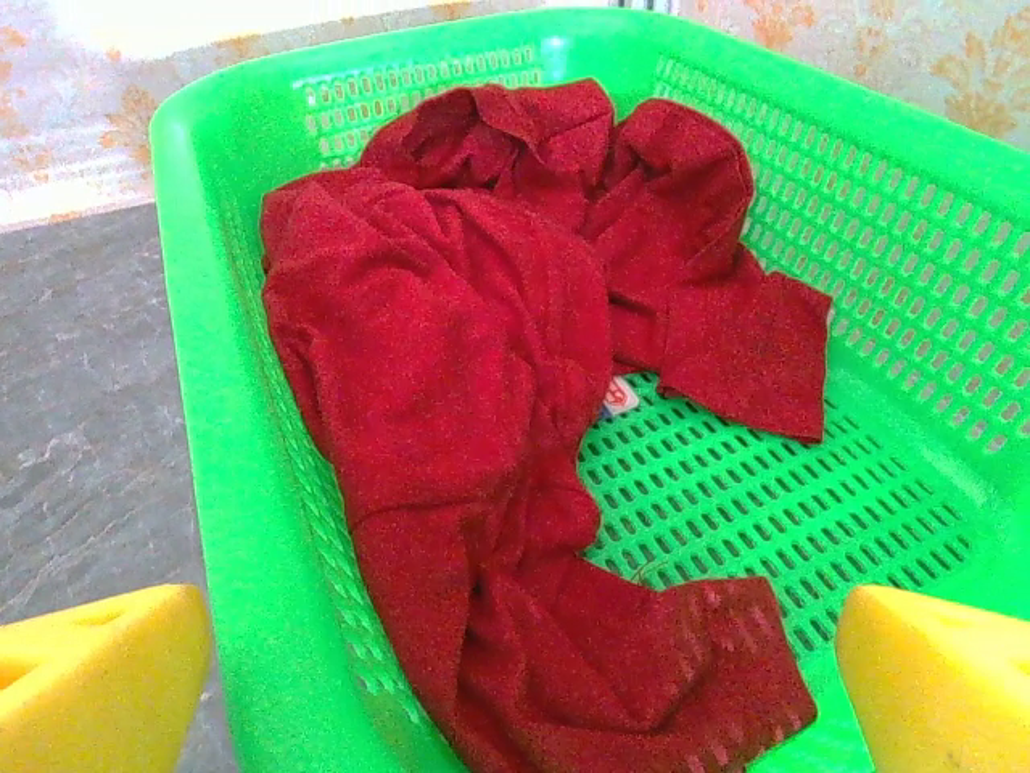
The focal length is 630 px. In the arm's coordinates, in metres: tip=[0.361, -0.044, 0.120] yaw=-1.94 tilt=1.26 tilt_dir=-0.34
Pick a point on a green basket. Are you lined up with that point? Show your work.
Green basket: pixel (892, 208)
Spot straight below the gripper: (543, 757)
Gap right in the image ≈ 0.137 m
Gap up in the image ≈ 0.172 m
Image right, in the arm's axes = (cos(yaw), sin(yaw)) = (cos(-1.94), sin(-1.94)) = (-0.361, -0.933)
Image up, in the arm's axes = (-sin(yaw), cos(yaw)) = (0.933, -0.361)
Move = gap right × image right + gap up × image up = 0.137 × (-0.361, -0.933) + 0.172 × (0.933, -0.361) = (0.111, -0.190) m
Goal = tip + move = (0.361, -0.044) + (0.111, -0.190) = (0.472, -0.234) m
Distance to move = √(0.111² + (-0.190)²) = 0.220 m
Lined up (within 0.02 m)? 0.220 ≥ 0.02, so no
